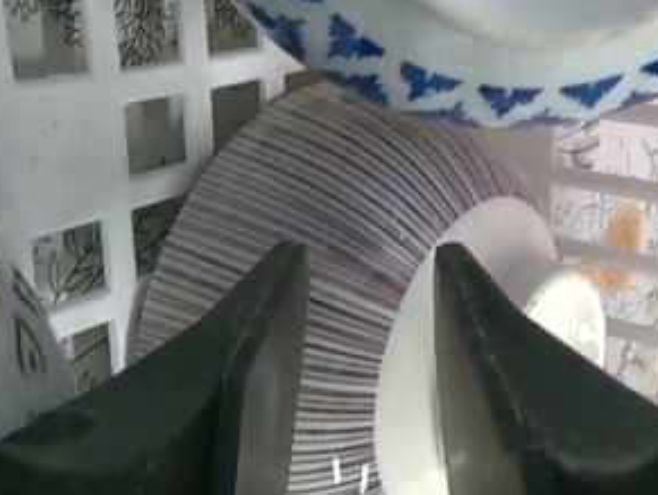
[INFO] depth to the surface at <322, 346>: 152mm.
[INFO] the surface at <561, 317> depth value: 165mm.
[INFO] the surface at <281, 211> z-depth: 157mm.
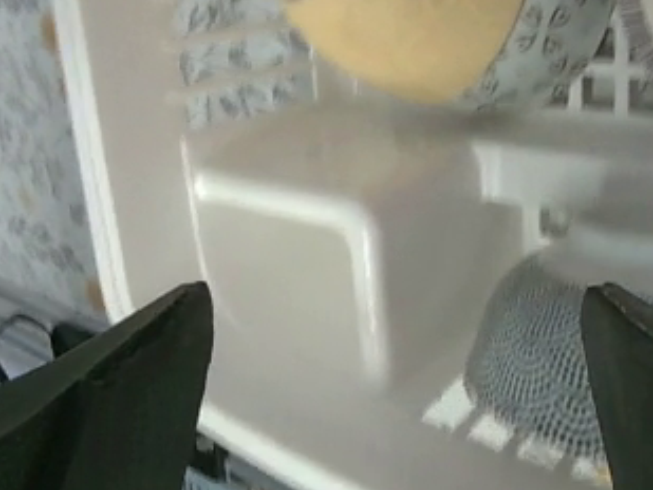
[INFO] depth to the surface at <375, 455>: 292mm.
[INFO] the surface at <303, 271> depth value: 340mm.
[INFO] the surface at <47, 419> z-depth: 85mm.
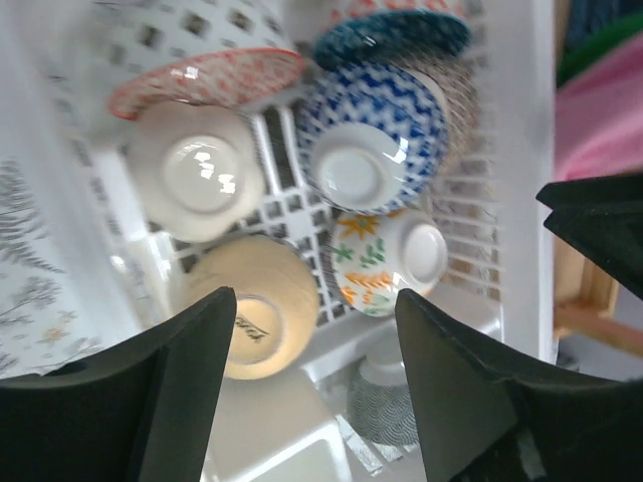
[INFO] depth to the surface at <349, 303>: 373mm.
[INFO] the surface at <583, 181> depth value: 240mm.
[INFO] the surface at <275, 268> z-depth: 278mm.
